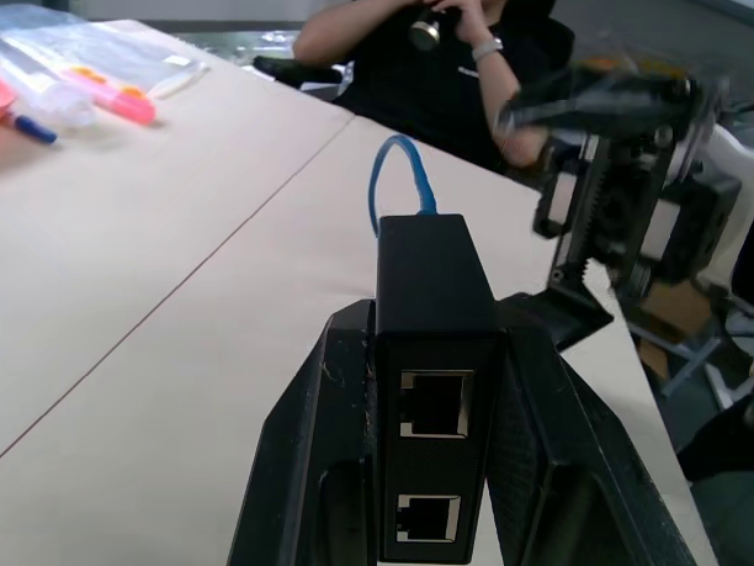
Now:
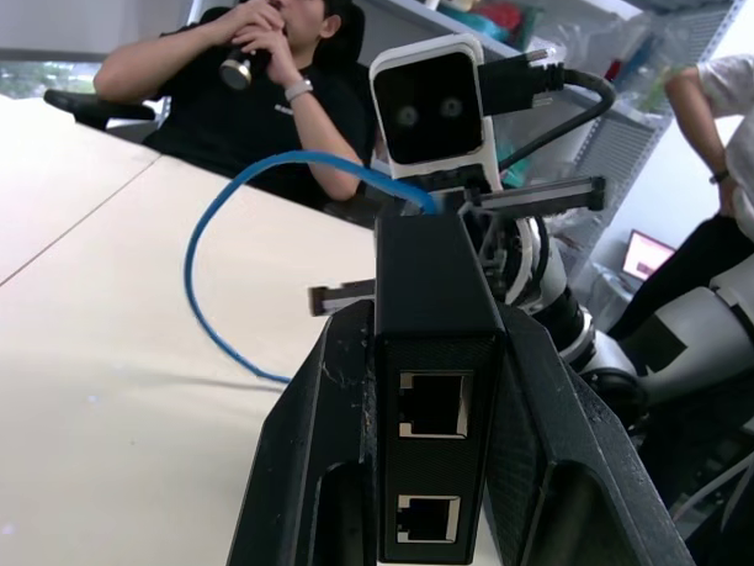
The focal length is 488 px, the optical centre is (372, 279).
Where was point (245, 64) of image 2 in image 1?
[434, 25]
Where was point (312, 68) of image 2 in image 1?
[500, 25]
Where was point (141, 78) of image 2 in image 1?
[335, 41]
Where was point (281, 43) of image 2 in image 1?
[473, 0]
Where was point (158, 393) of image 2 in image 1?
hidden
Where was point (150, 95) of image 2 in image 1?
[340, 59]
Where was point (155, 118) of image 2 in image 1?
[341, 83]
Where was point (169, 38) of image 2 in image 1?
[362, 1]
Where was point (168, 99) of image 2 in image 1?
[352, 63]
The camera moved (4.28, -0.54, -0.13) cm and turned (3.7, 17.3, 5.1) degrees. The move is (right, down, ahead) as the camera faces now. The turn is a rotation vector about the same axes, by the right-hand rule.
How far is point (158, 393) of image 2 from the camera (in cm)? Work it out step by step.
Match in image 1: hidden, so can't triangulate
Depth ≈ 31.8 cm
